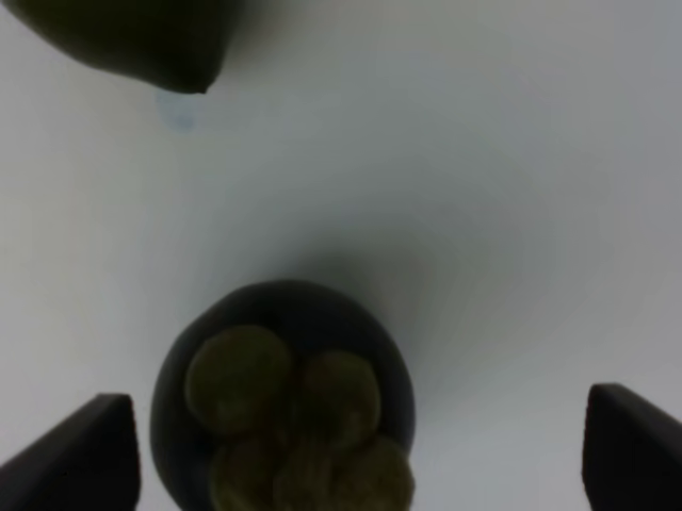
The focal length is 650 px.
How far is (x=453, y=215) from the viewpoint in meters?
0.196

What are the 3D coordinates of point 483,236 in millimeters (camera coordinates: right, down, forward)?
(42, -7, 198)

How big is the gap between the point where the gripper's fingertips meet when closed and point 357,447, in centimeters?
2.2

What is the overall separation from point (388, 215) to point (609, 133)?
69 mm

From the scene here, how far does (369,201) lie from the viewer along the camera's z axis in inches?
7.64

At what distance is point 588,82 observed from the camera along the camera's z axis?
190mm

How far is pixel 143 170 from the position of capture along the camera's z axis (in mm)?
189

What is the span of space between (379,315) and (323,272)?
22 millimetres

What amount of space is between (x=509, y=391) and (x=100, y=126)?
148 mm

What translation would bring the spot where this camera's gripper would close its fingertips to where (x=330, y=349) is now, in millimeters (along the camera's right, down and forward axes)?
(-6, -9, 29)

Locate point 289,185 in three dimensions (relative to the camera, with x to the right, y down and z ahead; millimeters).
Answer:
(-16, -22, 192)

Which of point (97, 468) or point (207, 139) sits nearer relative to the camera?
point (97, 468)

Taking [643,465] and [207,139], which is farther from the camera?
[207,139]

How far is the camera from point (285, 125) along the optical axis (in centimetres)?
18.9

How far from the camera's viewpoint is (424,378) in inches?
8.13

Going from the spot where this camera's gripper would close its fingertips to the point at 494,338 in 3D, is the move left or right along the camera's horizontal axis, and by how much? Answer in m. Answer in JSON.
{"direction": "right", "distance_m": 0.045}

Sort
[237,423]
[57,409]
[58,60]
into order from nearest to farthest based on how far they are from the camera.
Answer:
[57,409], [237,423], [58,60]

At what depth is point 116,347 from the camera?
200 millimetres

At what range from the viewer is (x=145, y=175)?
0.622 feet

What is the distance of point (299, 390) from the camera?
140mm

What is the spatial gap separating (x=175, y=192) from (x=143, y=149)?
1.5 cm

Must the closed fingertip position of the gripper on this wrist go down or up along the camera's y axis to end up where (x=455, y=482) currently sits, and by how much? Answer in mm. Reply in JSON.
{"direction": "down", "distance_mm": 44}

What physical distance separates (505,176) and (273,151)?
69 millimetres

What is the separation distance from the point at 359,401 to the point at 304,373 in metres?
0.014

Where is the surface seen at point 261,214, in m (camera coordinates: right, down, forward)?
(-0.025, -0.013, 0.193)

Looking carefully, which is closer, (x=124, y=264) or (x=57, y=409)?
(x=57, y=409)

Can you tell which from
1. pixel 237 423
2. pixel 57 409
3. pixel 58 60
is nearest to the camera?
pixel 57 409
